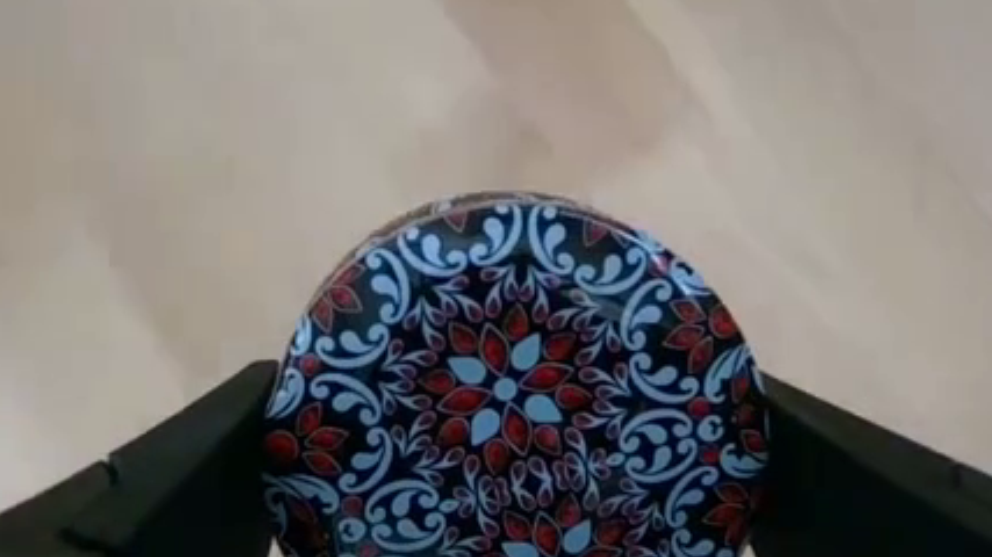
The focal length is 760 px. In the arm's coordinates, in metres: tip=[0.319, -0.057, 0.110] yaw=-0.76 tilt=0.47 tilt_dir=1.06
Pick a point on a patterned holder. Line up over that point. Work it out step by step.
Patterned holder: pixel (509, 437)
Where the gripper would land: (513, 401)
Error right in the image ≈ 0.001 m
Error up in the image ≈ -0.004 m
Image right, in the arm's axes = (cos(yaw), sin(yaw)) = (cos(-0.76), sin(-0.76)) = (0.725, -0.689)
Image up, in the arm's axes = (-sin(yaw), cos(yaw)) = (0.689, 0.725)
Move = error right · image right + error up · image up = 0.001 · (0.725, -0.689) + (-0.004) · (0.689, 0.725) = (-0.002, -0.004) m
Target = tip + move = (0.319, -0.057) + (-0.002, -0.004) = (0.317, -0.061) m
Length of the move = √((-0.002)² + (-0.004)²) = 0.004 m
Lined up before moving (within 0.02 m)? 0.004 < 0.02, so yes
